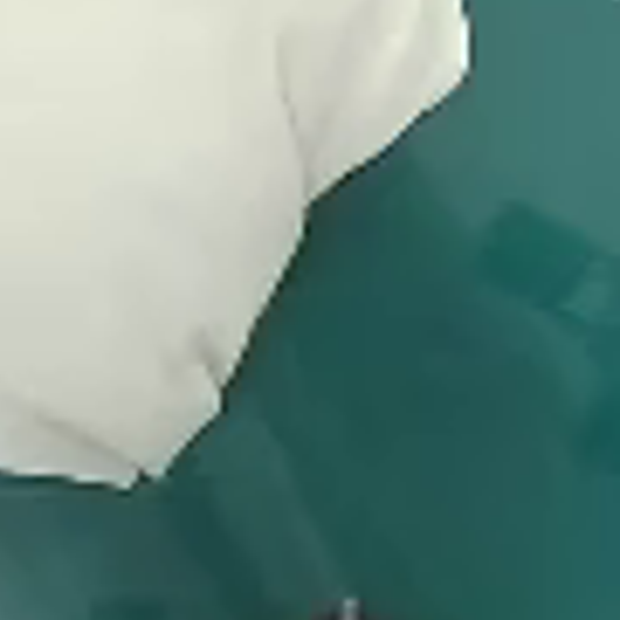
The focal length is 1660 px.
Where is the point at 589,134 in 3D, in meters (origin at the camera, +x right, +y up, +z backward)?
(0.083, 0.052, -0.492)

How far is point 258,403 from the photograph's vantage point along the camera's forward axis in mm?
464

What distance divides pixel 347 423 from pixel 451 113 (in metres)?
0.098

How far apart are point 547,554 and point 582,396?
4.7 centimetres

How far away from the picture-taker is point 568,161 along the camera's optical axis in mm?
489

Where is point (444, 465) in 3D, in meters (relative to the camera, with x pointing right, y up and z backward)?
(0.038, -0.044, -0.465)

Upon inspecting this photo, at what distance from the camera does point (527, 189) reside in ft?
1.594

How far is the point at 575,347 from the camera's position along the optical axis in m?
0.476

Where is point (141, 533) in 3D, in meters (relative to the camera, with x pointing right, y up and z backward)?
(-0.046, -0.061, -0.453)

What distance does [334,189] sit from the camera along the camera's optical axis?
0.481 meters

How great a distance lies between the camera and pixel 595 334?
1.566 ft

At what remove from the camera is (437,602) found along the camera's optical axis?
45.6 cm

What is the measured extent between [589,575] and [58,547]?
14.7 centimetres

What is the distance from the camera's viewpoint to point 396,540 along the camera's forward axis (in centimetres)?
45.9

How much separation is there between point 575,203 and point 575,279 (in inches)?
0.91

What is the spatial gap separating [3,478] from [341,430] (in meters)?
0.094

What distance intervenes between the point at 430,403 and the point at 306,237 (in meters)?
0.059

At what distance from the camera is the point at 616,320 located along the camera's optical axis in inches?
18.86
